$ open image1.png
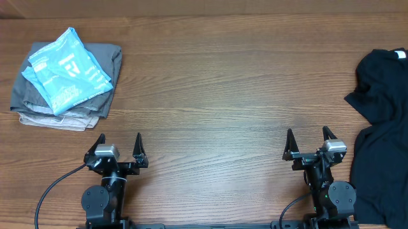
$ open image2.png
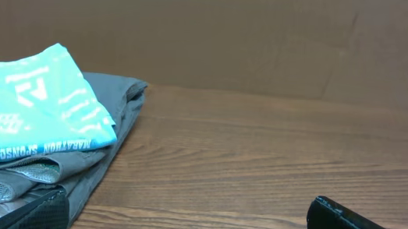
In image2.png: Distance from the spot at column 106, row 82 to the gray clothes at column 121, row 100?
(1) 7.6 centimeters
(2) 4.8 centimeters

(2) 4.8 centimeters

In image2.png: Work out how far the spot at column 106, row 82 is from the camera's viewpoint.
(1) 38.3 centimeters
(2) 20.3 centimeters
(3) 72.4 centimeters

(1) 38.3 centimeters

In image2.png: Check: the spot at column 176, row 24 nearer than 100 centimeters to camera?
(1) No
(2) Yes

(2) Yes

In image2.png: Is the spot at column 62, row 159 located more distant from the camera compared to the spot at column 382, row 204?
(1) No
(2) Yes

(1) No

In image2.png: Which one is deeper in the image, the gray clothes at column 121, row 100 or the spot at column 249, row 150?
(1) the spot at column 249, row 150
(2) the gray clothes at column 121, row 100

(1) the spot at column 249, row 150

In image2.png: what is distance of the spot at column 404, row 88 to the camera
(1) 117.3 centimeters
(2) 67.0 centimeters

(2) 67.0 centimeters

